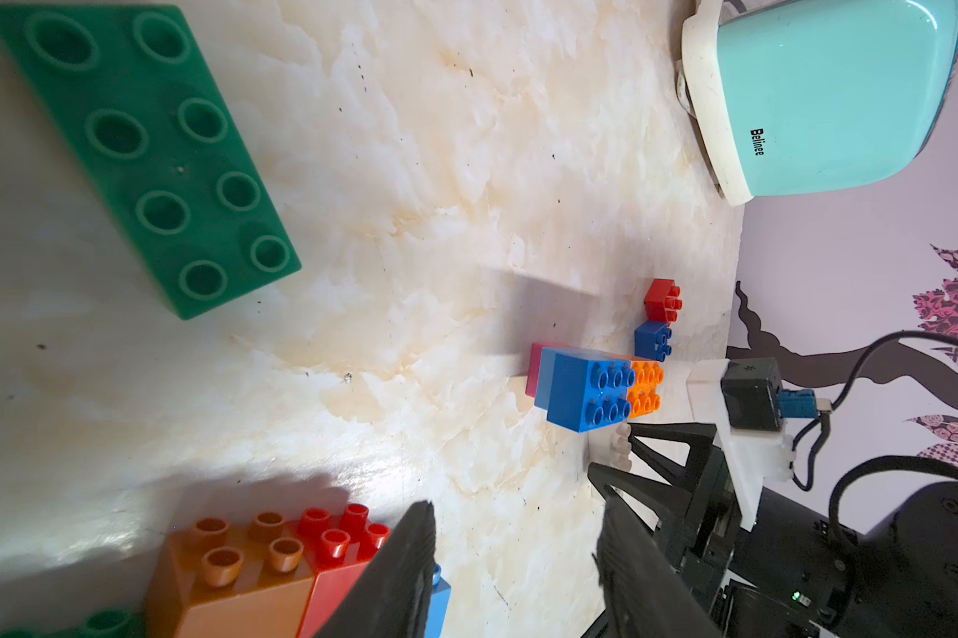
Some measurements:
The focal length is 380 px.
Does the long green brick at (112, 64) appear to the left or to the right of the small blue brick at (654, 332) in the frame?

Left.

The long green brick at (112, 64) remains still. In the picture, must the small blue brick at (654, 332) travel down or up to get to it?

Up.

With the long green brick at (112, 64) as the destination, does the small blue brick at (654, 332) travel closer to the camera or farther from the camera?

Closer.

